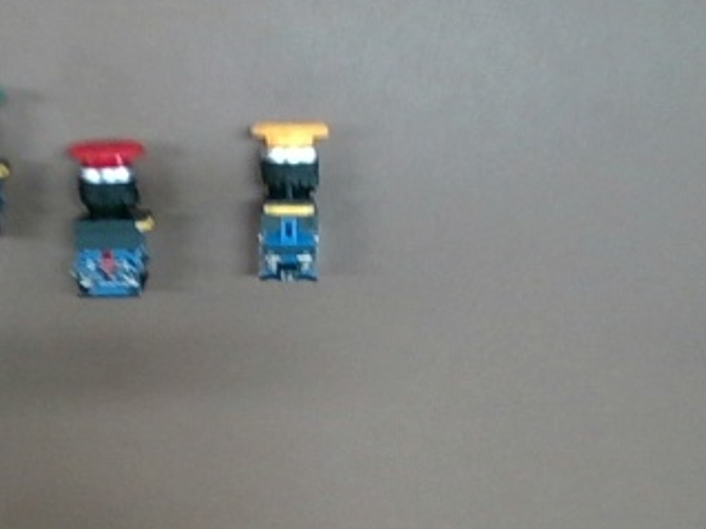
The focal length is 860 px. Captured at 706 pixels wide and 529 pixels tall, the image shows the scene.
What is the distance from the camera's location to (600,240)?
0.478 metres

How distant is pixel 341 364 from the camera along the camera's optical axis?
0.476 m

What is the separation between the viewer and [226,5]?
0.435 m

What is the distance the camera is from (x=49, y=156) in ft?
1.441

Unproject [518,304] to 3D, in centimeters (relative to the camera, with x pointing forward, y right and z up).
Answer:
(48.0, 8.9, -2.2)

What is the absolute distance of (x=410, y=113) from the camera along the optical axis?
0.456 metres

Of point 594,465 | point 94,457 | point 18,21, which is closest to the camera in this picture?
point 18,21

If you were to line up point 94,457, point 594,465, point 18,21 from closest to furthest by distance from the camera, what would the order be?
1. point 18,21
2. point 94,457
3. point 594,465

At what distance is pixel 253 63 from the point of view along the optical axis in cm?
44.2

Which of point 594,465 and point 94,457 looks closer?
point 94,457

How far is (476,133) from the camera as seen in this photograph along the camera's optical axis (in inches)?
18.15

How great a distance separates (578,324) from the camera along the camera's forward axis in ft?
1.590

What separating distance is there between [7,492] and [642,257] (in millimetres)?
376

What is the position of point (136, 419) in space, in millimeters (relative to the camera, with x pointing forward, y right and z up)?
(469, -122, -87)

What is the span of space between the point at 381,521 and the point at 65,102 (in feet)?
0.954

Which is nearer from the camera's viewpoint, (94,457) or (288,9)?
(288,9)

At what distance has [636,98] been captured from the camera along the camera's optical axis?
466 millimetres

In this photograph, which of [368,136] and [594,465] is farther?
[594,465]

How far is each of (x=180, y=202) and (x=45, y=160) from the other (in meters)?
0.075

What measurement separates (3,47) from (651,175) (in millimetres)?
348

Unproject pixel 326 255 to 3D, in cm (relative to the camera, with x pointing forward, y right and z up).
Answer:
(46.4, -1.6, 0.5)

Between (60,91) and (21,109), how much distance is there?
0.023m

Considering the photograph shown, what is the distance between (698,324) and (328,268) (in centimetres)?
20.5
